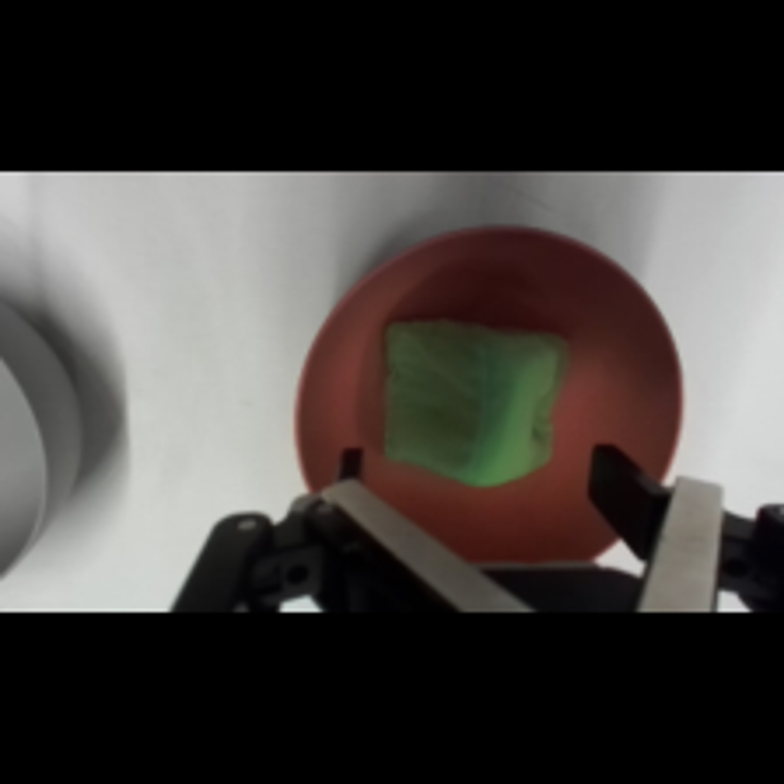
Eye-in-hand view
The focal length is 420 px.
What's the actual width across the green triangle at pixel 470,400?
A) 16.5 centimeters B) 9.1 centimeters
B
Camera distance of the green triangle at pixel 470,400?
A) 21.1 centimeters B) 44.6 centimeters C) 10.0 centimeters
A
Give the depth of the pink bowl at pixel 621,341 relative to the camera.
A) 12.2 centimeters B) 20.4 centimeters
B
